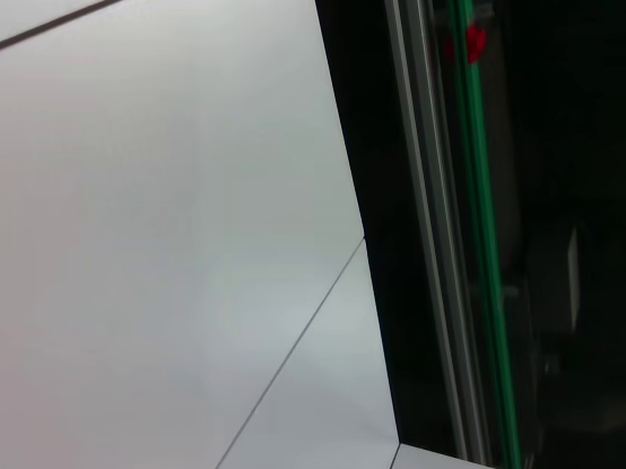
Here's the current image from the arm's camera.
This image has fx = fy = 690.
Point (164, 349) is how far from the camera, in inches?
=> 21.4 inches.
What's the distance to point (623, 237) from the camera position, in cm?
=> 264.0 centimeters.
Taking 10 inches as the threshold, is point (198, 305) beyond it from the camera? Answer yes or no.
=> Yes.
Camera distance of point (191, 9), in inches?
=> 22.4 inches.
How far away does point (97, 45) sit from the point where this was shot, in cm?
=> 47.5 centimeters.
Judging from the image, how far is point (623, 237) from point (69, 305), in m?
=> 2.561 meters.
